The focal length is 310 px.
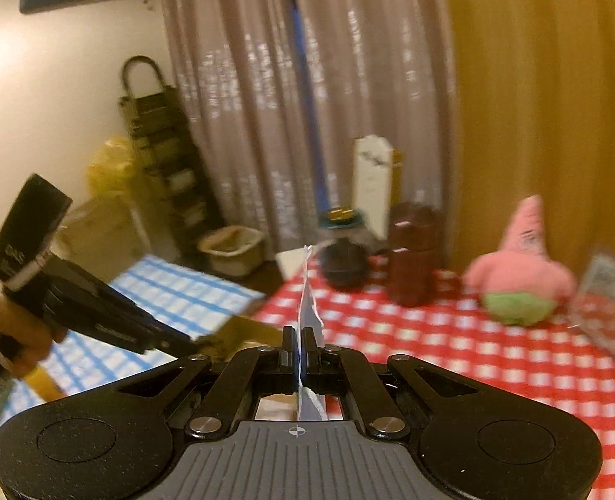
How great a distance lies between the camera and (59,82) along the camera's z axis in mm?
1243

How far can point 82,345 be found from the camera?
40.20 inches

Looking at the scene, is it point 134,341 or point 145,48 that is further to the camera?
point 145,48

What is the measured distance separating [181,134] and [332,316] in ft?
6.712

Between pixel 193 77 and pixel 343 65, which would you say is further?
pixel 193 77

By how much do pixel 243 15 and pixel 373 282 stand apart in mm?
1699

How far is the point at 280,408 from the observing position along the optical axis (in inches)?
16.74

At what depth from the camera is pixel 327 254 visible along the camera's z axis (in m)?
0.708

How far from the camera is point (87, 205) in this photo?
4.560 feet

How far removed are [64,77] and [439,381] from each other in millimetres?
2233

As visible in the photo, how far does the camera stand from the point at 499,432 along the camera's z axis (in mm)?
51

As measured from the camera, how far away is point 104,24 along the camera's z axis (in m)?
1.381

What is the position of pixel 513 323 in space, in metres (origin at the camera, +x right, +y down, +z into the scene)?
(0.418, 0.144, 0.521)

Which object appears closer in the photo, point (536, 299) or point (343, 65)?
point (536, 299)

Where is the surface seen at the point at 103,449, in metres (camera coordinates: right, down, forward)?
(-0.041, 0.040, 0.043)

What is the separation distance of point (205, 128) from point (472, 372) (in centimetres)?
217.9

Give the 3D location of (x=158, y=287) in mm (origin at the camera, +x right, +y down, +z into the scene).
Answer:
(-692, 170, 1332)

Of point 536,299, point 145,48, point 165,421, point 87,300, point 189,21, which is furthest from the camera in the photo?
point 145,48

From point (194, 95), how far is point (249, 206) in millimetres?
918

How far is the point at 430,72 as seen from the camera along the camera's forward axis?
1.168 meters

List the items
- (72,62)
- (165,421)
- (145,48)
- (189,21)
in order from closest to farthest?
(165,421) → (72,62) → (189,21) → (145,48)

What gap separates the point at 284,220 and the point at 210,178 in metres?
0.711

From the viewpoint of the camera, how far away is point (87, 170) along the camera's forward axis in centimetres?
153.0
